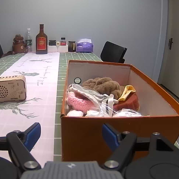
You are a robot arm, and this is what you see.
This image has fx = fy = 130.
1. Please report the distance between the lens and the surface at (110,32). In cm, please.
125.4 centimeters
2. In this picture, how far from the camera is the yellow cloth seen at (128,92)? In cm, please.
35.5 centimeters
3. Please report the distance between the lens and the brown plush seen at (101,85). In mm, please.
349 millimeters
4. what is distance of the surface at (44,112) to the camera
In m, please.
0.350 meters
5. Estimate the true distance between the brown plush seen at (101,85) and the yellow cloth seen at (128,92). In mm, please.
74 millimeters
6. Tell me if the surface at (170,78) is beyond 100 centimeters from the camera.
Yes
